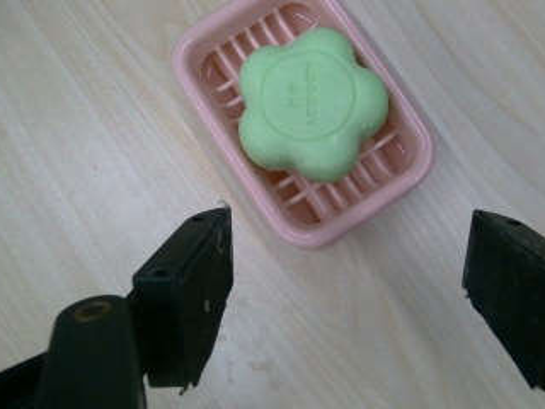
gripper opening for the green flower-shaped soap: 0.064 m.
